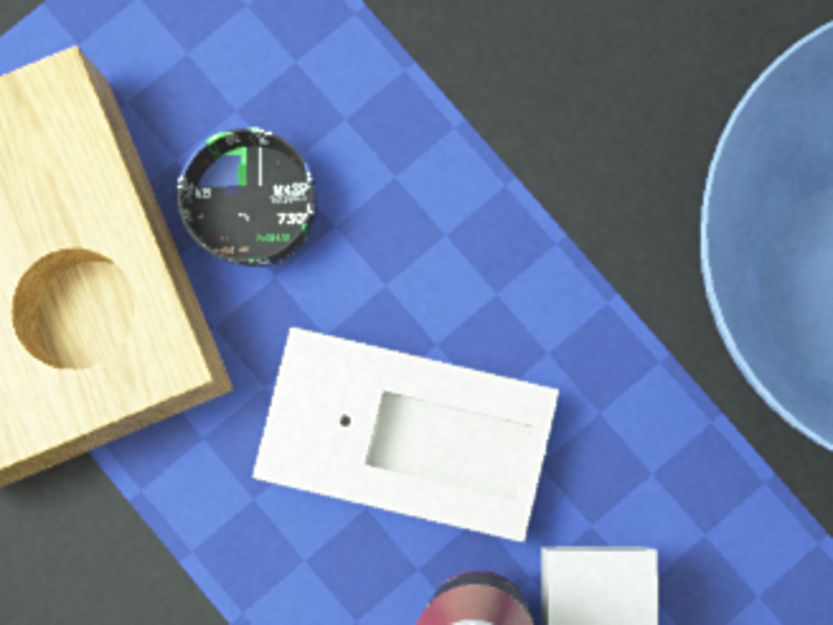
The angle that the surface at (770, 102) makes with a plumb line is 18°.
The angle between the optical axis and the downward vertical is 11°.
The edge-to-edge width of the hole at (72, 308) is 0.051 metres.
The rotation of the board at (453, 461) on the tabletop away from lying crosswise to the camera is 14°.
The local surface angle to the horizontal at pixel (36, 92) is 0°.
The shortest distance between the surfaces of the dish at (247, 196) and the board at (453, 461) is 0.031 metres.
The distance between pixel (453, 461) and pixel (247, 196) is 0.150 metres.
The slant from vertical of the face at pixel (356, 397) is 90°.
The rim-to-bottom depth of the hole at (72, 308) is 0.026 metres.
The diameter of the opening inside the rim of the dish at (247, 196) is 0.056 metres.
